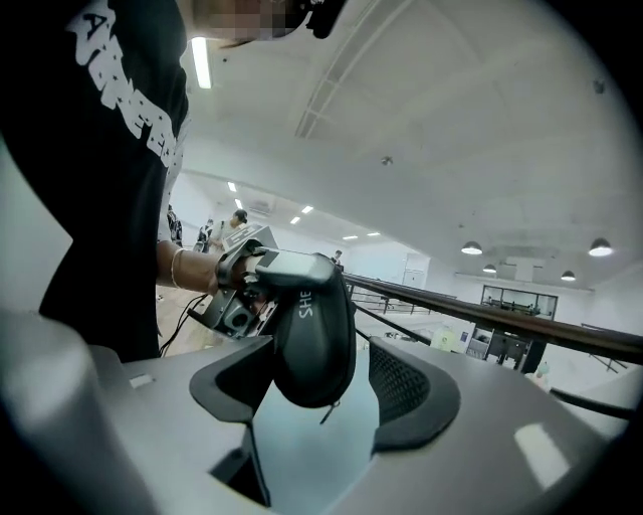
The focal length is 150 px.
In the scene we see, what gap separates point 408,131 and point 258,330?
3.313 m

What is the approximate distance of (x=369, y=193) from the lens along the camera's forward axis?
3.227 metres

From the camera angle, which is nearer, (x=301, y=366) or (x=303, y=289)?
(x=301, y=366)

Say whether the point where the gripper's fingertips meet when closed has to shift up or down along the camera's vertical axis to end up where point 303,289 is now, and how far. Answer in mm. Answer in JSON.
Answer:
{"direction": "up", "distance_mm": 30}

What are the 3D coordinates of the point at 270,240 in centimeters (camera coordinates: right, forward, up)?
(-7.1, 20.5, 3.0)

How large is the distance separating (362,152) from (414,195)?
1.862 metres

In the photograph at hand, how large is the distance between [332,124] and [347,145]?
55.4cm

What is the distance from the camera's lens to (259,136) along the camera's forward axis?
91.25 inches

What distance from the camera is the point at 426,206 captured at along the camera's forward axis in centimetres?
366.1

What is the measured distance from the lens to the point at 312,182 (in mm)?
2870

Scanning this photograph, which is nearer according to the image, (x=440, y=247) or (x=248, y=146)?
(x=248, y=146)

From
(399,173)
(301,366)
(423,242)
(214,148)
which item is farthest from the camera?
(423,242)

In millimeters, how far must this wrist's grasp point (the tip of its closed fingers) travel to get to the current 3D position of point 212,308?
121

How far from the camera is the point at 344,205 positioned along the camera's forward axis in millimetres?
3190

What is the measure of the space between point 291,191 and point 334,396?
10.395 ft

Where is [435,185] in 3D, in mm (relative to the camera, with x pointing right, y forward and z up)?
(2676, 2847, 1810)

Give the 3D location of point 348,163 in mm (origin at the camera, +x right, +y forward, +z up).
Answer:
(572, 2911, 2140)

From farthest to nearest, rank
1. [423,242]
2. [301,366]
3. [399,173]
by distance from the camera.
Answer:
[423,242], [399,173], [301,366]

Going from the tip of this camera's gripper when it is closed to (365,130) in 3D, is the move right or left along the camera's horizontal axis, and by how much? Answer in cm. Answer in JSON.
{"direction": "right", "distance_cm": 79.6}

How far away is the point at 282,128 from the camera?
7.819ft

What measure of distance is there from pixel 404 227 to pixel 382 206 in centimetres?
94.7

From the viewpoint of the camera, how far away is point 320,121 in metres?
2.171

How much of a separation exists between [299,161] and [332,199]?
3.353ft

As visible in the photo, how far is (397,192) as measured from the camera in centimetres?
337.4

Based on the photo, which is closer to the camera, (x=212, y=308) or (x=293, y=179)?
(x=212, y=308)

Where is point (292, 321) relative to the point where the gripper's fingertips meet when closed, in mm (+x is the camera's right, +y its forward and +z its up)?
(-16, 9, 6)

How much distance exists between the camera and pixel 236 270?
0.166 m
